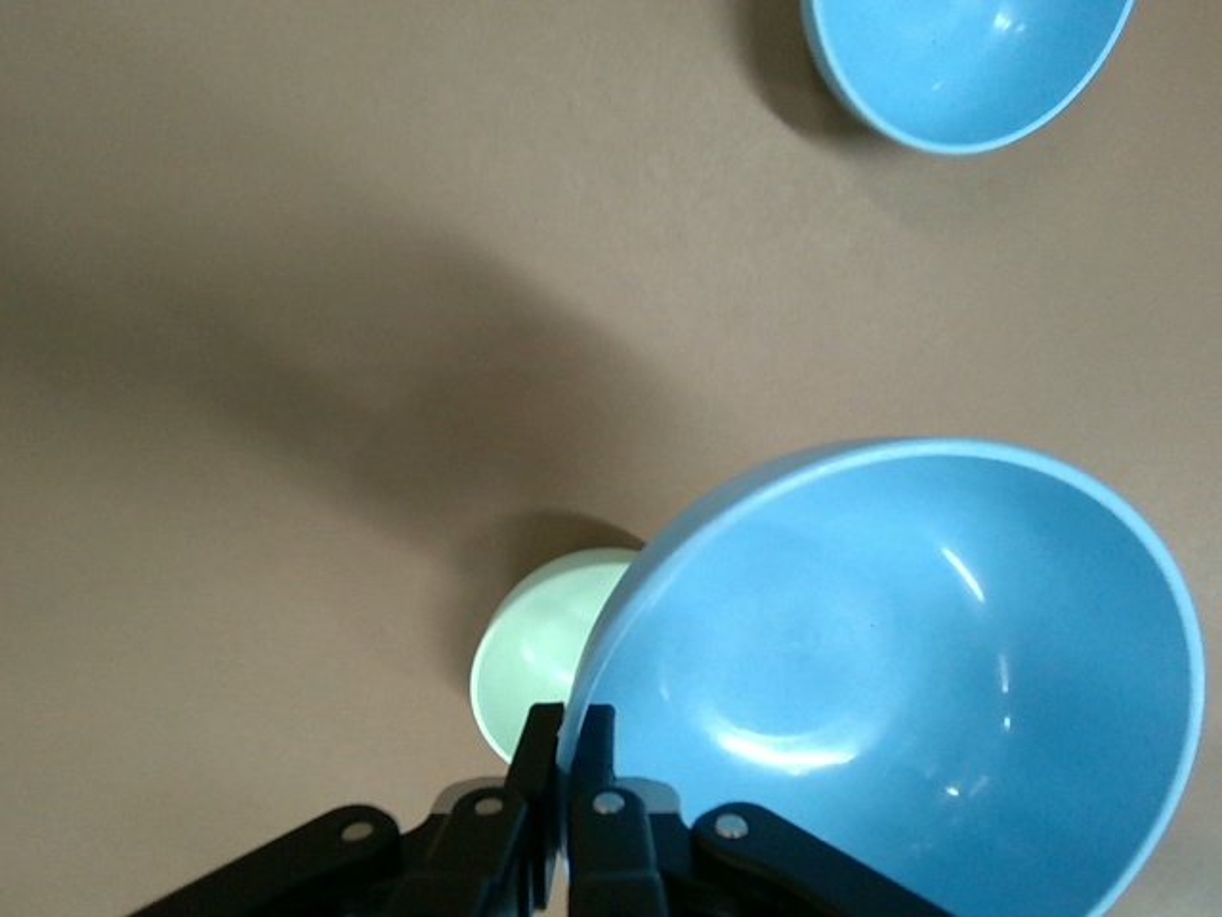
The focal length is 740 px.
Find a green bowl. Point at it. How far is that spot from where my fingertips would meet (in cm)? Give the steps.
Where the fingertips would meet: pixel (570, 746), depth ~ 16.4 cm
Green bowl: pixel (539, 650), depth ~ 38.2 cm
Ahead = object depth - fingertip depth = 38.2 - 16.4 = 21.8 cm
Right of the fingertips ~ -3.0 cm
Down from the fingertips ~ 3.3 cm
Total distance = sqrt(ahead**2 + right**2 + down**2) = sqrt(21.8**2 + (-3.0)**2 + 3.3**2) = 22.3 cm
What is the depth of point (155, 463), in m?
0.349
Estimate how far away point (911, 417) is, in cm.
39.9
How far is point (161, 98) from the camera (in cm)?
29.7
